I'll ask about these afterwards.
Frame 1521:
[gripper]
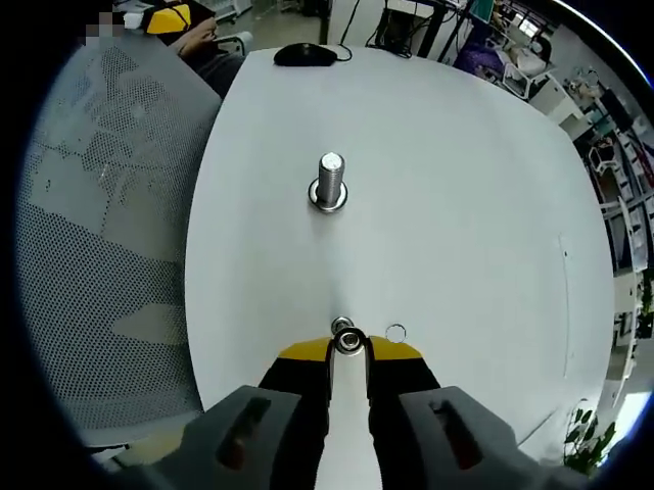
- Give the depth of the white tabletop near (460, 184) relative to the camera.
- approximately 242 millimetres
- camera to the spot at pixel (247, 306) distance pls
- approximately 179 millimetres
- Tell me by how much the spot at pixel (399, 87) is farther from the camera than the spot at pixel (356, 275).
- approximately 90 millimetres
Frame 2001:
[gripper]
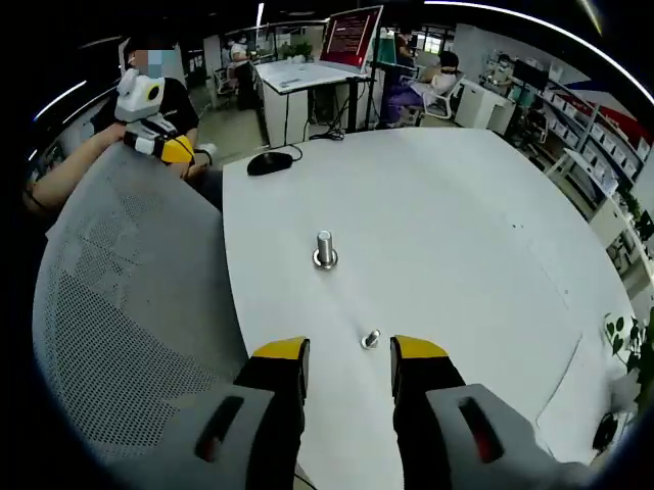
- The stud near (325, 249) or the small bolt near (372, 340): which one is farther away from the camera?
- the stud
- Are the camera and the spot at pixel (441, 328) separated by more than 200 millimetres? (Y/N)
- Y
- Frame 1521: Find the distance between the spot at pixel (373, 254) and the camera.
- approximately 205 millimetres
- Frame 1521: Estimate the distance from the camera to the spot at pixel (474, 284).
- approximately 209 millimetres
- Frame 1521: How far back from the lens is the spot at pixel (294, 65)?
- approximately 280 millimetres
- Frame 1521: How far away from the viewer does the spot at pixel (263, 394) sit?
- approximately 57 millimetres
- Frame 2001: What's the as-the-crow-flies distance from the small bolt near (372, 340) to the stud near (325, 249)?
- approximately 134 millimetres
